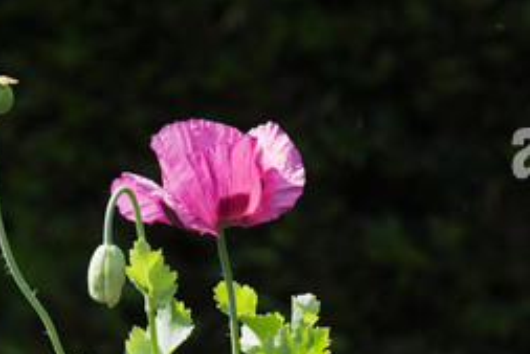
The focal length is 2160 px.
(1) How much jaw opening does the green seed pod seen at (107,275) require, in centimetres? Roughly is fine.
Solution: The width of the green seed pod seen at (107,275) is 2 cm.
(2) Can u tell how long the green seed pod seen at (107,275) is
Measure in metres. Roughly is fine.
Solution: At full length, the green seed pod seen at (107,275) measures close to 0.03 m.
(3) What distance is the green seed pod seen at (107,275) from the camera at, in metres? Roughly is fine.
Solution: Seen from the camera, the green seed pod seen at (107,275) lies at a depth of 1.08 m.
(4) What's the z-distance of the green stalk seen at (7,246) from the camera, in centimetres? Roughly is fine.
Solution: From where the picture was taken, the green stalk seen at (7,246) is about 111 cm away.
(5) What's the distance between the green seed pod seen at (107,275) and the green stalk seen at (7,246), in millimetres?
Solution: Straight-line distance, the green seed pod seen at (107,275) to the green stalk seen at (7,246): 62 mm.
